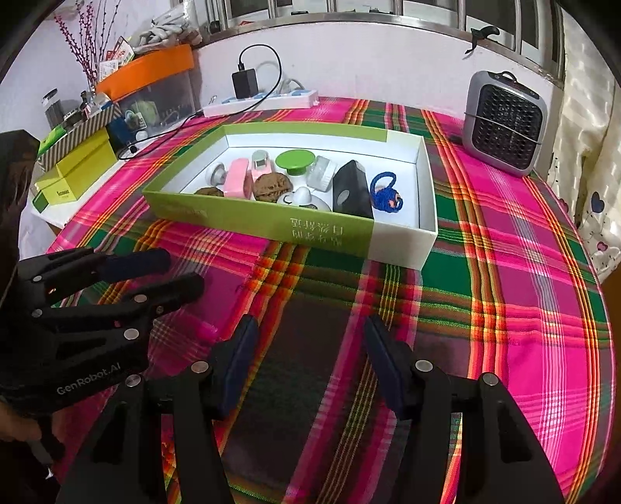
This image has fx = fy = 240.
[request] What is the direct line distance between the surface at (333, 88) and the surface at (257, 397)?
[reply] I'd say 22.6 inches.
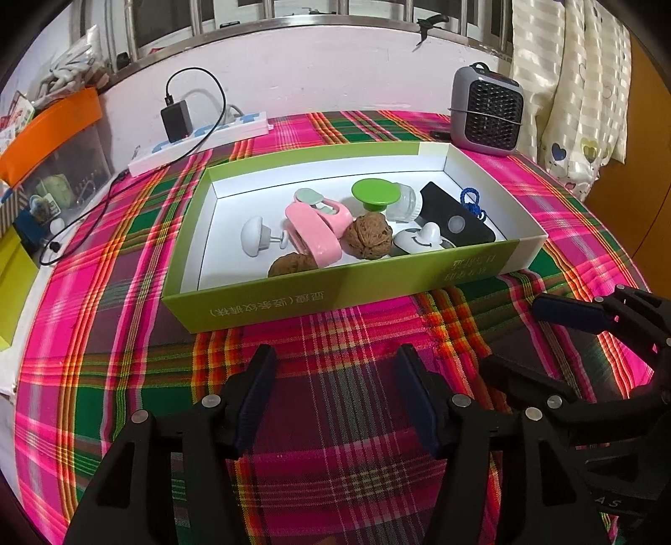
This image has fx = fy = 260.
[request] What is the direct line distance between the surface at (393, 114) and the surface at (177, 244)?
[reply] I'd say 19.0 inches.
